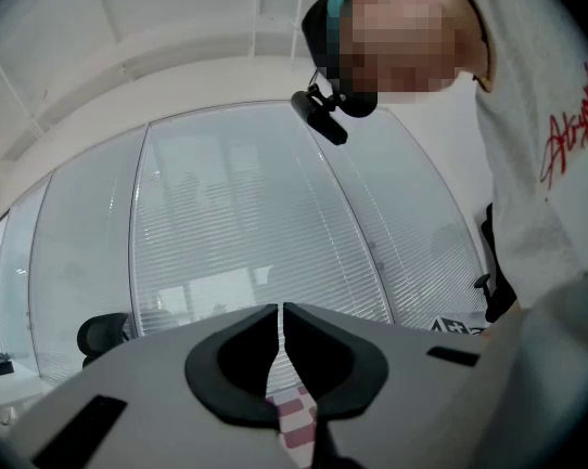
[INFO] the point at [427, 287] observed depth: 78.1 cm
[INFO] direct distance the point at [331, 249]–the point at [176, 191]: 80.5 cm
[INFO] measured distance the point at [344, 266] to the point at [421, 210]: 73.0 cm
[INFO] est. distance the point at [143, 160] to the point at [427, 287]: 179.9 cm
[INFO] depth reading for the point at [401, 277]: 76.7 cm
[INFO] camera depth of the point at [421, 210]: 95.2 cm
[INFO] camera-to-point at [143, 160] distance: 68.1 cm
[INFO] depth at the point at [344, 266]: 72.9 cm
